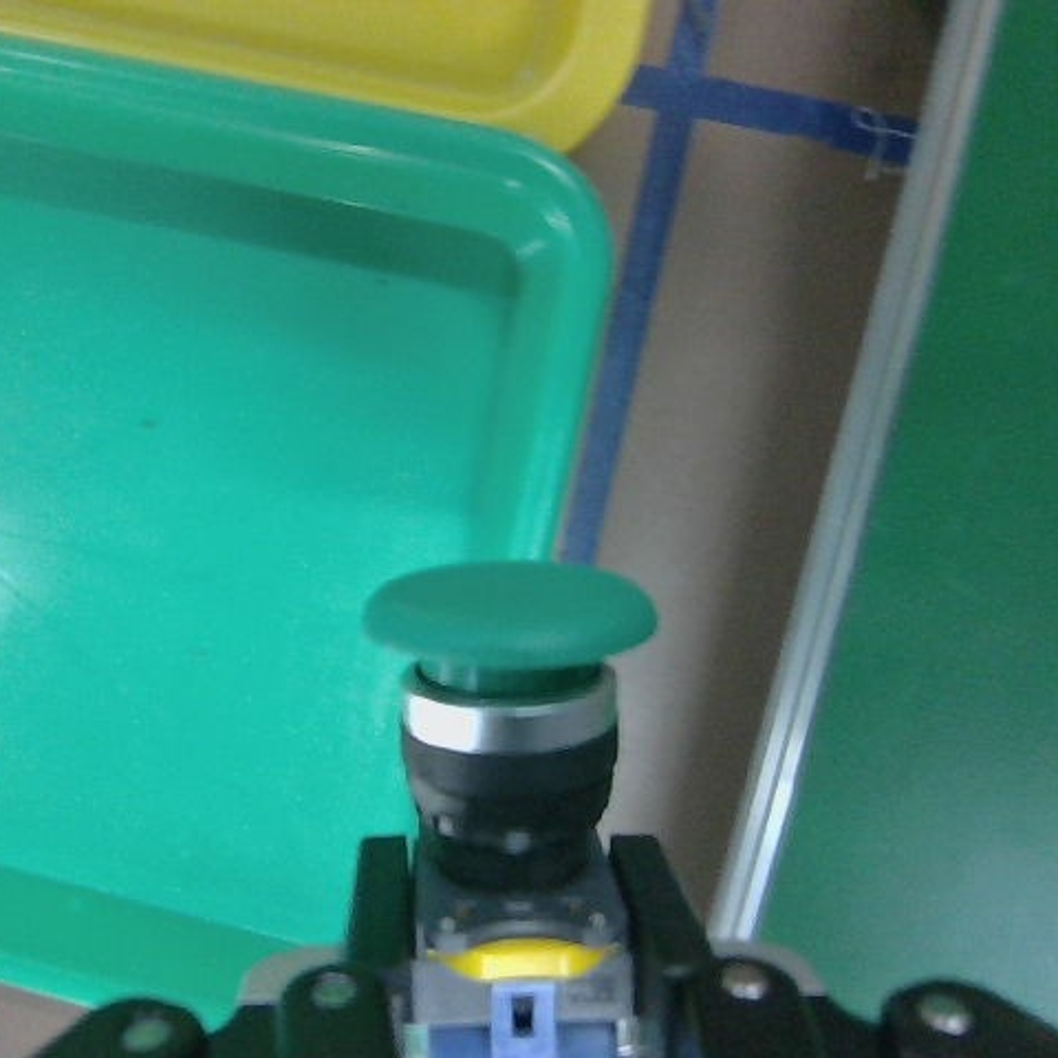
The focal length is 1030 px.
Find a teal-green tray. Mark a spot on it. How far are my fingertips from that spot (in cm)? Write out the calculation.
Where the fingertips would meet: pixel (507, 898), depth ≈ 16.0 cm
Teal-green tray: pixel (122, 362), depth ≈ 27.6 cm
Ahead = object depth - fingertip depth = 27.6 - 16.0 = 11.6 cm
Right of the fingertips ≈ -9.5 cm
Down from the fingertips ≈ -10.3 cm
Straight-line distance = √(ahead² + right² + down²) = √(11.6² + (-9.5)² + (-10.3)²) = 18.2 cm
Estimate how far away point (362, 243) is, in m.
0.26
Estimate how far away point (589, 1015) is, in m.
0.12
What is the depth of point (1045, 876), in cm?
20.5
